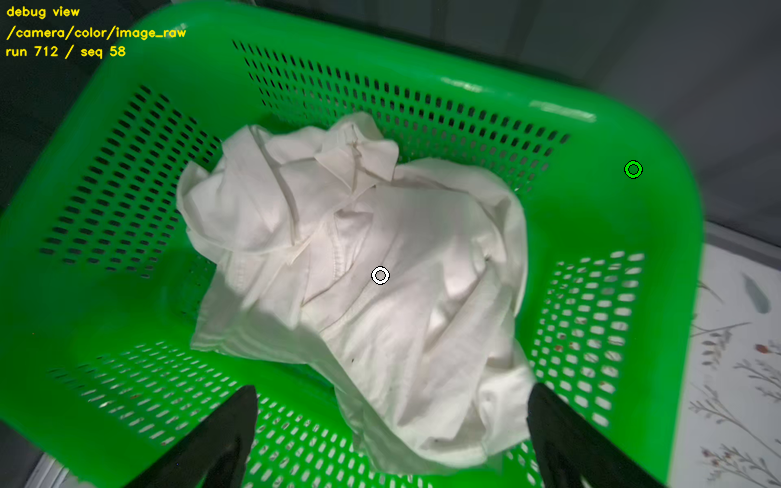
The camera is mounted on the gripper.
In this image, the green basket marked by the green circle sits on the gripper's right.
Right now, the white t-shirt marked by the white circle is 99 mm from the gripper tips.
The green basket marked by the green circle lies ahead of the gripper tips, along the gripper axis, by 85 mm.
